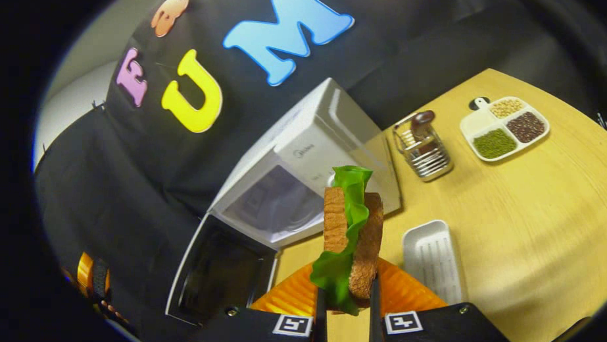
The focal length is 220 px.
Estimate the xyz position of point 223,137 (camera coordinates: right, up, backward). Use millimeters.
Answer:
(-309, 140, -753)

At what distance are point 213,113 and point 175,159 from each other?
0.365 metres

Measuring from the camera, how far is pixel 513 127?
216 mm

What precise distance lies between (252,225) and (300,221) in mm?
148

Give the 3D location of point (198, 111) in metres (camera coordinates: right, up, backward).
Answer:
(-0.411, 0.249, -0.701)

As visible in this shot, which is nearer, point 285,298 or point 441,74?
point 285,298

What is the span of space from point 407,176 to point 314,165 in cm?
21.7

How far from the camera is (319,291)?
91mm

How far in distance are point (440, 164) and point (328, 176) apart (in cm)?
19.9

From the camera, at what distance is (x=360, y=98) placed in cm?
55.1

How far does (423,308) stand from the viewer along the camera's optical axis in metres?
0.061

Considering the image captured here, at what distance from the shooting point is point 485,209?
0.708ft

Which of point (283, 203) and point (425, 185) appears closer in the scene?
point (425, 185)

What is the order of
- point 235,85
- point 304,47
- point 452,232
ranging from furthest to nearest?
1. point 235,85
2. point 304,47
3. point 452,232

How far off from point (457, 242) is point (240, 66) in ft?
2.447

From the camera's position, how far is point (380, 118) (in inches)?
22.36

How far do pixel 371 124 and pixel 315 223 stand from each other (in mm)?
308

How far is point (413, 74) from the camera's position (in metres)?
0.461

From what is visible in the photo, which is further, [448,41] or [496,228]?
[448,41]

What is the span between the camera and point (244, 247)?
0.553 m

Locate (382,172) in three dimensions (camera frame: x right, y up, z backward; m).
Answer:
(0.138, -0.003, -0.351)

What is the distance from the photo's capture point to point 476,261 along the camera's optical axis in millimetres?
181

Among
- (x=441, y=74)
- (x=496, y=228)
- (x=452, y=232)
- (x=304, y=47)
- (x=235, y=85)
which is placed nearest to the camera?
(x=496, y=228)
